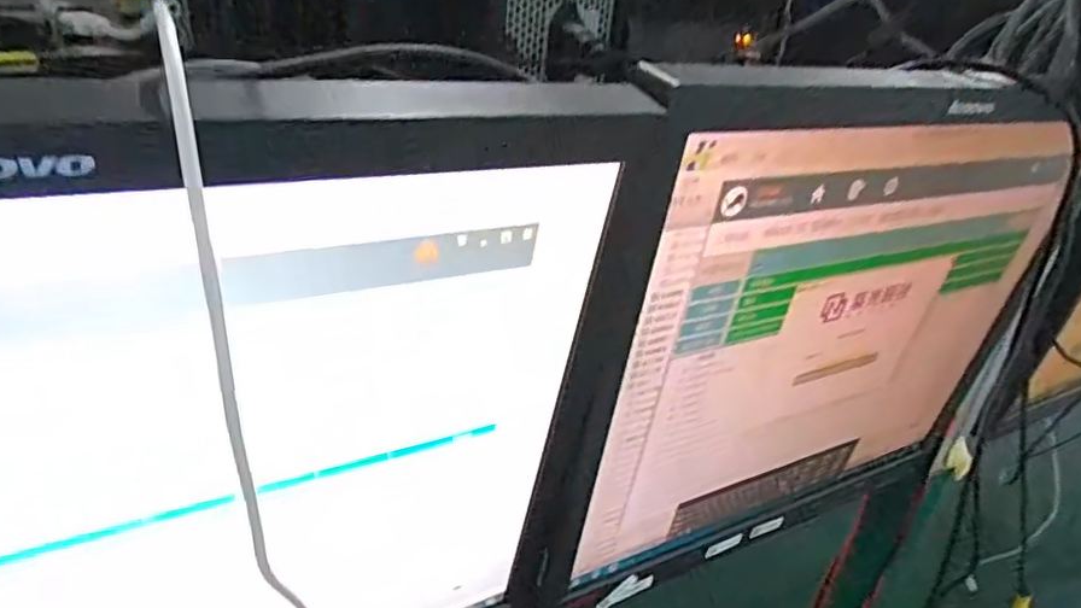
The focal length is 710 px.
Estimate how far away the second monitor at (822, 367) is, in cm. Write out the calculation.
Endpoints: (511, 589), (1061, 114)
Real span ≈ 42.8 cm
Span in pixels = √((1061 − 511)² + (589 − 114)²) = 727 px
Distance = focal length × real span ÷ span in pixels = 710 × 42.8 ÷ 727 = 41.8 cm
